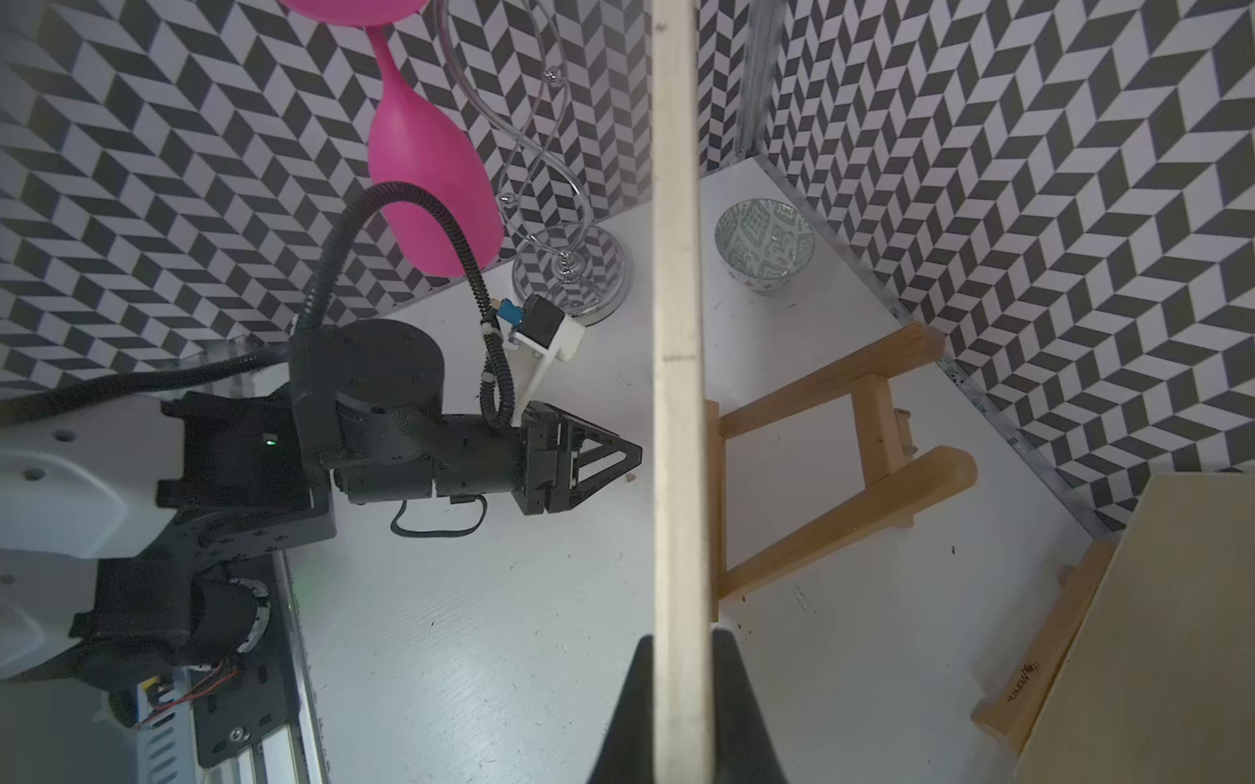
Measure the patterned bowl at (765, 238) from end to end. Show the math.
True size ≈ 12.2 cm
Endpoints: (726, 268), (799, 213)
Size in the image = √((799 - 726)² + (268 - 213)²) = 91 px
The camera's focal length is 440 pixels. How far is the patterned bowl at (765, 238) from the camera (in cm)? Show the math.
Distance from the camera = focal length × true size / size in the image = 440 × 12.2 / 91 = 59.0 cm
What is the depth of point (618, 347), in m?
0.533
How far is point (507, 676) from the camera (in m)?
0.380
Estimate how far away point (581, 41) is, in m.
0.466
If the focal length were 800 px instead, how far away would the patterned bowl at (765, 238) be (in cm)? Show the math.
Distance from the camera = focal length × true size / size in the image = 800 × 12.2 / 91 = 107.3 cm
